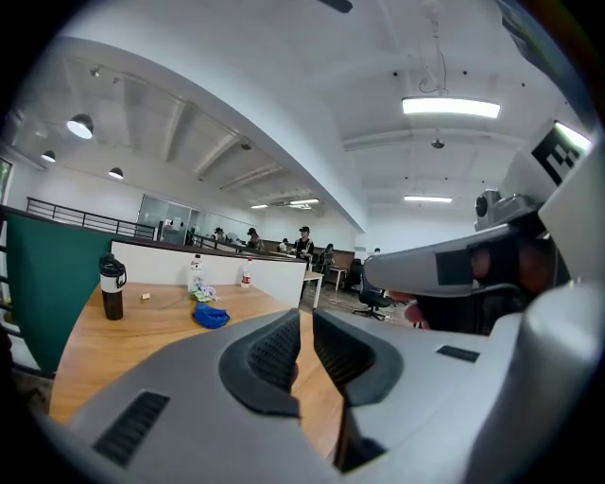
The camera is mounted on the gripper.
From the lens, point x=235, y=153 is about 3.46 m away.
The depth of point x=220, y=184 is 5.35 m.
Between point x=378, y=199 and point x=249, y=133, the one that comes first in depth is point x=249, y=133.
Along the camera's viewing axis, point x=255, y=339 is 0.07 m out.
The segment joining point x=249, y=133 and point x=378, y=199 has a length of 4.33 m.
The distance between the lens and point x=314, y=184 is 2.05 m.
